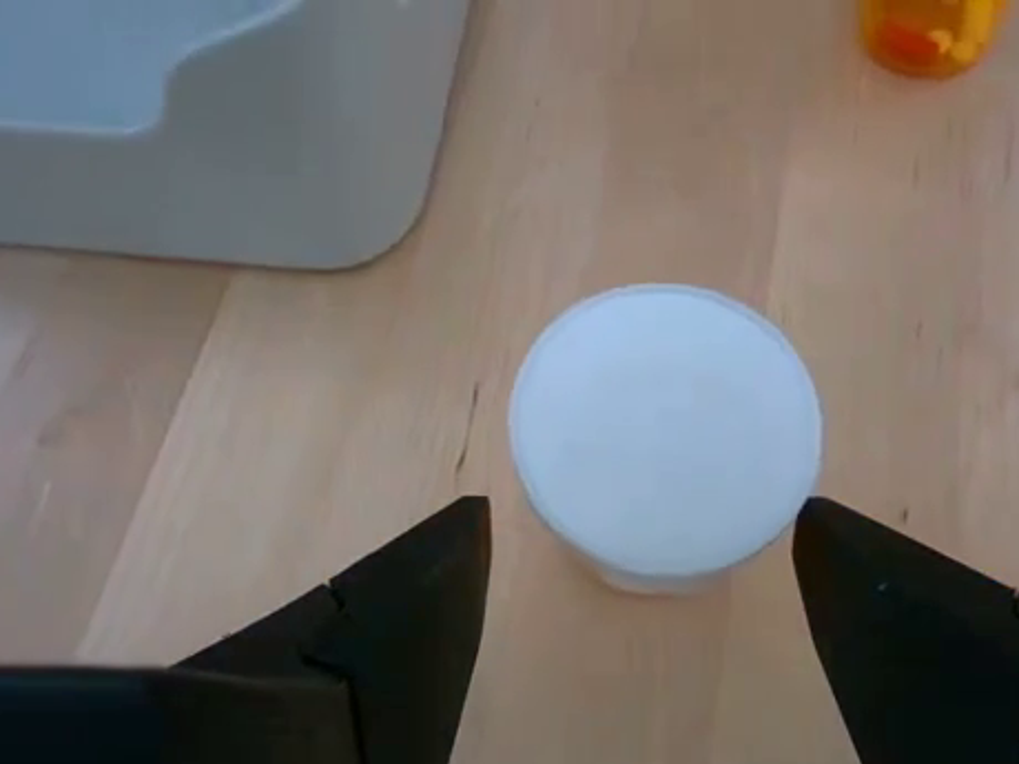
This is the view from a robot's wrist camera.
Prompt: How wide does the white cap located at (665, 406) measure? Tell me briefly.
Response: 4.4 centimeters or so.

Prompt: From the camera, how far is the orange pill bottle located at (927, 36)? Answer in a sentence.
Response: It's 19.2 centimeters away.

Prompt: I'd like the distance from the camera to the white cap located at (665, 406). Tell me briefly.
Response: Approximately 10.6 centimeters.

